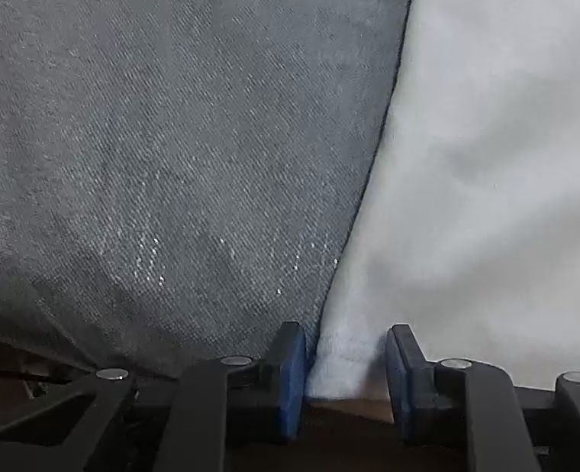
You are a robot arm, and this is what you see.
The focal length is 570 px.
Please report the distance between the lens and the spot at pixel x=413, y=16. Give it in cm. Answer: 21.4 centimetres.
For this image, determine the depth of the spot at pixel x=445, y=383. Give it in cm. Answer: 10.5 centimetres.
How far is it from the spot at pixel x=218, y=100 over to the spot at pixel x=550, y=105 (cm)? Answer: 13.2 centimetres.
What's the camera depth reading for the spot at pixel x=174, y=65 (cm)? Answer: 19.3 centimetres.
